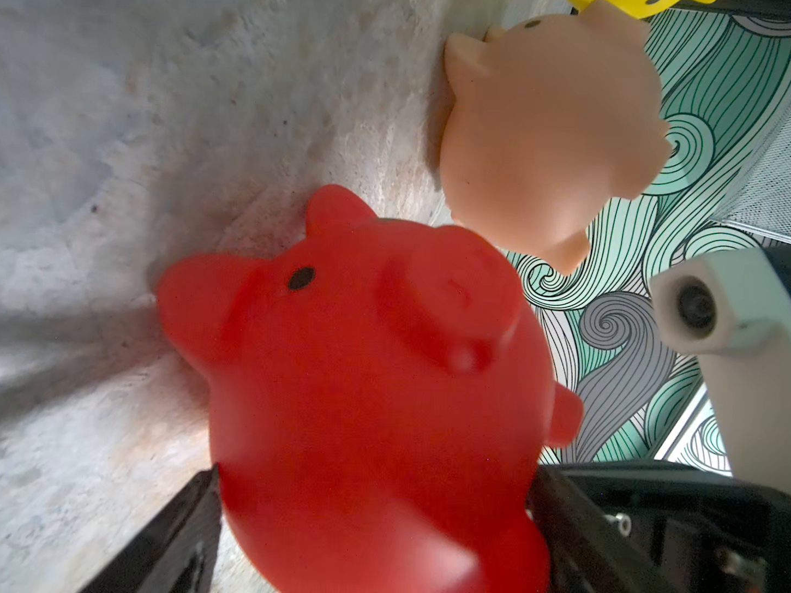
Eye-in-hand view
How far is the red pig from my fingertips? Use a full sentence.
Measured from the fingertips, the red pig is 3.1 cm away.
